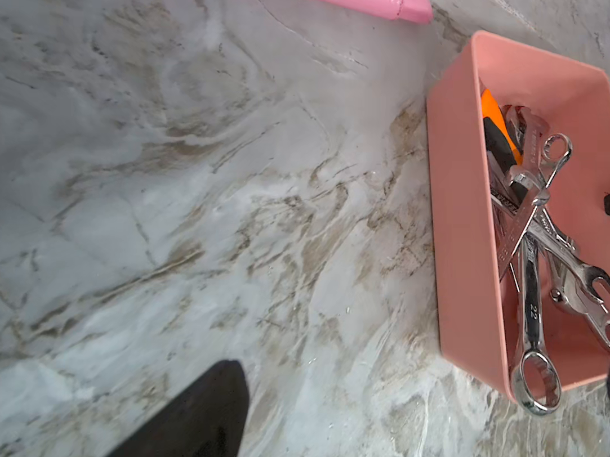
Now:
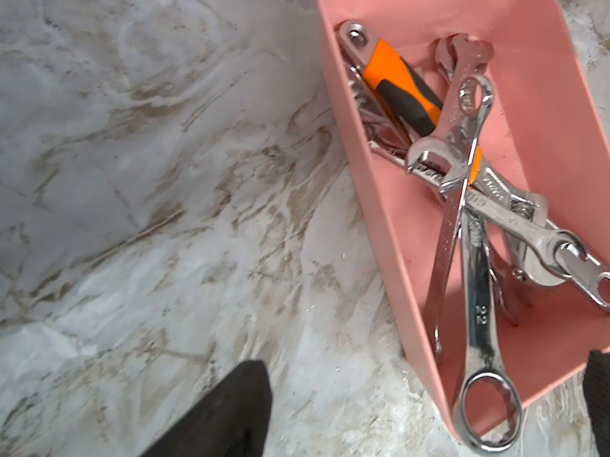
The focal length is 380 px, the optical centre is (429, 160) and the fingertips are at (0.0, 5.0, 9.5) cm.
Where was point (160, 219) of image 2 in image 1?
[178, 258]
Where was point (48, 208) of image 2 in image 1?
[65, 236]
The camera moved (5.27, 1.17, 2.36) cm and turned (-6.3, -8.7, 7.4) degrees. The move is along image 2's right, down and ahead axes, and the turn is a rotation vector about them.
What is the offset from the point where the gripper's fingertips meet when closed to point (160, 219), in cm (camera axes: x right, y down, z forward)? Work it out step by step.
In image 1: (178, 258)
Lens distortion: small
With the camera's turn undone = (178, 258) rotated by (6.3, 8.7, -7.4) degrees = (269, 233)
Shift in x = 269 - 160 = 109 px
Pixels from centre = 269 - 429 = -160 px
Depth = (focal length * move right - pixels from centre * move ahead) / shift = (380 * 5.27 - (-160) * 2.36) / 109 = (2002.6 - (-377.6)) / 109 = 2380.2 / 109 = 21.8 cm
Right of the camera: about -15.4 cm
Down from the camera: about 3.2 cm
From the fingertips = (right, down, depth) - fingertips = (-15.4, 3.2, 21.8) - (0.0, 5.0, 9.5) = (-15.4, -1.8, 12.3) cm
Between the fingers? no
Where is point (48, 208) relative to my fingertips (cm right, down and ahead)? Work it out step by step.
In image 1: (65, 236)
Lens distortion: small
With the camera's turn undone = (65, 236) rotated by (6.3, 8.7, -7.4) degrees = (176, 224)
Shift in x = 176 - 48 = 128 px
Pixels from centre = 176 - 429 = -253 px
Depth = (focal length * move right - pixels from centre * move ahead) / shift = (380 * 5.27 - (-253) * 2.36) / 128 = (2002.6 - (-597.08)) / 128 = 2599.68 / 128 = 20.3 cm
Right of the camera: about -20.4 cm
Down from the camera: about 2.4 cm
From the fingertips = (right, down, depth) - fingertips = (-20.4, 2.4, 20.3) - (0.0, 5.0, 9.5) = (-20.4, -2.6, 10.8) cm
Between the fingers? no
